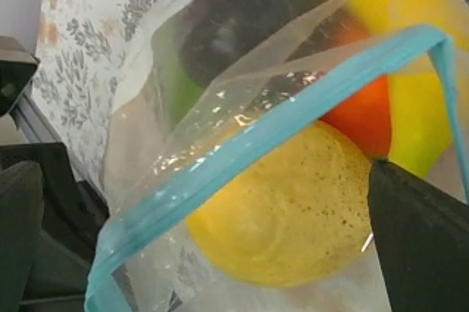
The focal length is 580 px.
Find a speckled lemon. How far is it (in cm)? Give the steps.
Position in the image: (287, 224)
Opposite edges: (224, 271), (369, 162)
Apparent size = sqrt((369 - 224)^2 + (271 - 162)^2) = 181 px
Real size: about 7.1 cm
Depth = focal length * real size / apparent size = 580 * 7.1 / 181 = 22.8 cm
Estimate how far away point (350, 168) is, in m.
0.215
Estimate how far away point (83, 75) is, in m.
0.619
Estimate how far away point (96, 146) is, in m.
0.607
